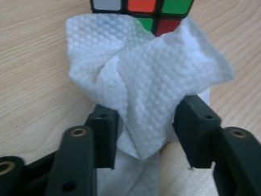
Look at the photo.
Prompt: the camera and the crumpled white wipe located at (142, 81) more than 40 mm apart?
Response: Yes

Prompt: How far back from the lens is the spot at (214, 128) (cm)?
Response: It's about 7.0 cm away.

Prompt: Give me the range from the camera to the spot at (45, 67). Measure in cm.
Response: It's roughly 12.5 cm from the lens.

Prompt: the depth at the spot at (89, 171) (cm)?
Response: The spot at (89, 171) sits about 5.2 cm away.

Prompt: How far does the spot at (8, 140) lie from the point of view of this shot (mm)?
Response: Depth: 102 mm.

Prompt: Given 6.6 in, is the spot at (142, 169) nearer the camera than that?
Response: Yes

